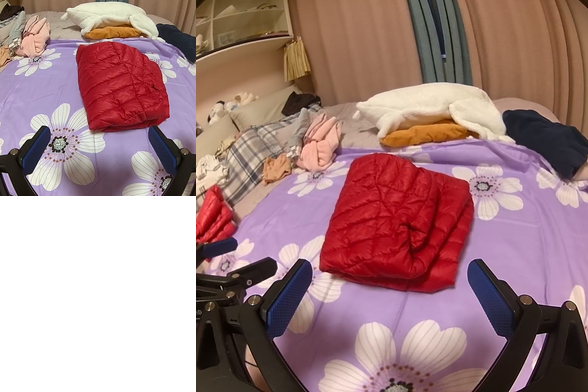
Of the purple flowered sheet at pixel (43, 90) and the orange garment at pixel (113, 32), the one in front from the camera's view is the purple flowered sheet.
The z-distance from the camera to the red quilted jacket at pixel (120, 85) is 25.8 cm.
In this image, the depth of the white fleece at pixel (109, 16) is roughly 48.8 cm.
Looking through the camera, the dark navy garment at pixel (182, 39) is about 47.6 cm away.
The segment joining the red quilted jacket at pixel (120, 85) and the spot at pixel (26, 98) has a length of 31.6 cm.
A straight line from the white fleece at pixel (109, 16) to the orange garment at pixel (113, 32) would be 9.3 cm long.
